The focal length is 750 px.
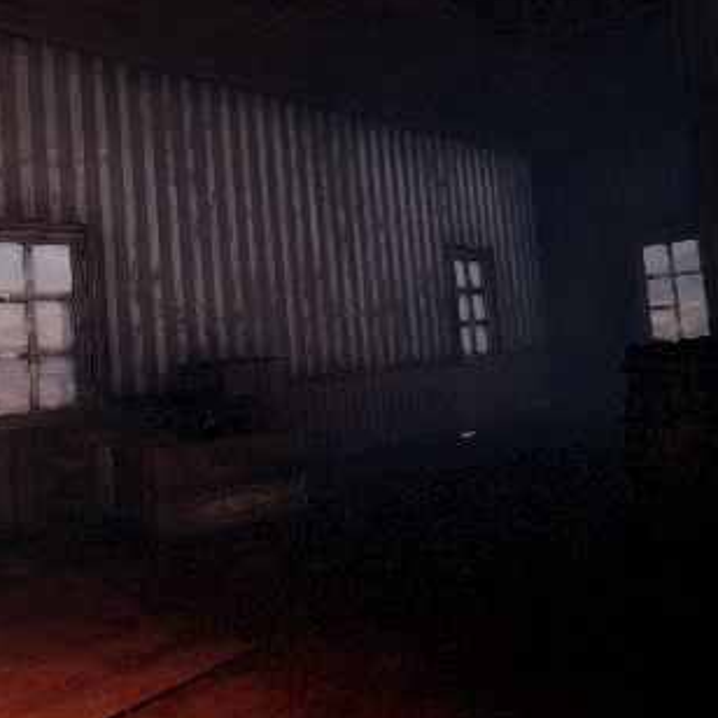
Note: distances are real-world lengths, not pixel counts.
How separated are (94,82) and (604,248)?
7.49 m

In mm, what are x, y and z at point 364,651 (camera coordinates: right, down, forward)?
(13, 1103, 3016)

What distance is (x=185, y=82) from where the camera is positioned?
6.65 m

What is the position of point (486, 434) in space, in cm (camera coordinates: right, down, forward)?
(142, 80, 867)

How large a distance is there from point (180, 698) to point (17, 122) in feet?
14.9

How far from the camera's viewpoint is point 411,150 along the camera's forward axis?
362 inches

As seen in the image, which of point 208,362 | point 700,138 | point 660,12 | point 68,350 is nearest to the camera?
point 700,138

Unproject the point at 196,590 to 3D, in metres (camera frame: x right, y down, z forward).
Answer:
(-0.83, 1.14, 3.88)

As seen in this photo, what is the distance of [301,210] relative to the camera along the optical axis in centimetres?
772

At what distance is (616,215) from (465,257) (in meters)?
2.41

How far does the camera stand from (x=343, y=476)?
6.73m

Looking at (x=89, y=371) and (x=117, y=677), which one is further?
(x=89, y=371)

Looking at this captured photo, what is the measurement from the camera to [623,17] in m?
6.71

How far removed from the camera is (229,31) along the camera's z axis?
20.3ft

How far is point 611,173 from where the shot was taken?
10550 mm

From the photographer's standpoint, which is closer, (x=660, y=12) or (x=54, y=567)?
(x=54, y=567)

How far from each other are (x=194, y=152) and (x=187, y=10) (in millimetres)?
1352

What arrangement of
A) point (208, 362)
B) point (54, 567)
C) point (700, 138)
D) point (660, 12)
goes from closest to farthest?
point (54, 567), point (700, 138), point (208, 362), point (660, 12)

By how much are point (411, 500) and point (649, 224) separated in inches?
259

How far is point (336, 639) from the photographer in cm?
315

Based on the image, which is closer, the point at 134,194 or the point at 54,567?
the point at 54,567

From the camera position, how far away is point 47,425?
5.60 m

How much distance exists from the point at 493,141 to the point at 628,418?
7.33 m
